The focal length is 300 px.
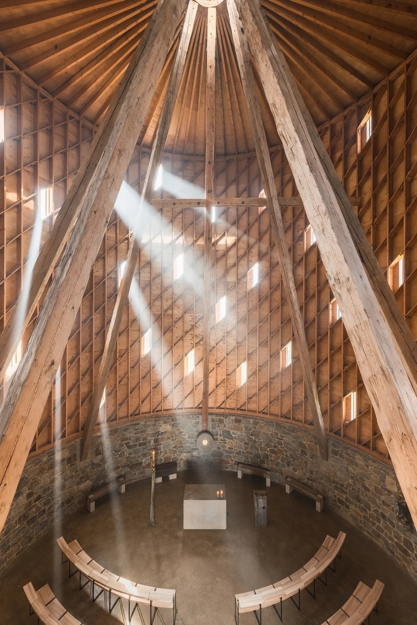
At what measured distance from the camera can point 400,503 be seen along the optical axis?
20.4 feet

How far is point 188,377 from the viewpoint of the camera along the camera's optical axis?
9.64 meters

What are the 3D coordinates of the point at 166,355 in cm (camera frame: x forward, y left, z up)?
(938, 132, -135)

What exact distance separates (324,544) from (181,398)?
204 inches

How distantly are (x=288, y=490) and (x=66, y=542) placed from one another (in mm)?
5693

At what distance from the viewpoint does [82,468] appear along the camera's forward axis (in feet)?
26.1

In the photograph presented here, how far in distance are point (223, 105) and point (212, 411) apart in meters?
8.69

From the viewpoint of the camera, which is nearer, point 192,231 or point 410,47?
point 410,47

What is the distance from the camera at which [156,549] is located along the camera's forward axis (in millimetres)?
6539

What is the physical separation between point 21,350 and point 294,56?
325 inches

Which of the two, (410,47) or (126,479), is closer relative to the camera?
(410,47)

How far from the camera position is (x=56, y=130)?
7176 millimetres

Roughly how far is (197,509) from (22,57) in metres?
10.4

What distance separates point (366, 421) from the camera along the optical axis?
6.99 meters

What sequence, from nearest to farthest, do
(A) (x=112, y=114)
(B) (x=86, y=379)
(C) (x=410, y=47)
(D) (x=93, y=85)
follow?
1. (A) (x=112, y=114)
2. (C) (x=410, y=47)
3. (D) (x=93, y=85)
4. (B) (x=86, y=379)

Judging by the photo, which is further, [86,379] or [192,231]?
[192,231]

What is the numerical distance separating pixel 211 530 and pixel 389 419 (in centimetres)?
713

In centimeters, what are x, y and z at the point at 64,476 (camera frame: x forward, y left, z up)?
(751, 362, -412)

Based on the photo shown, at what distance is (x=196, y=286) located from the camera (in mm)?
9469

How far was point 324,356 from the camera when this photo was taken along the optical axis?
26.0 feet

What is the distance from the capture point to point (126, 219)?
342 inches

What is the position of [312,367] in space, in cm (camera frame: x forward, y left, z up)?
(809, -280, -149)

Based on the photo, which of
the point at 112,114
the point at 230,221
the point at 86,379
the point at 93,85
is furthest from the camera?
the point at 230,221
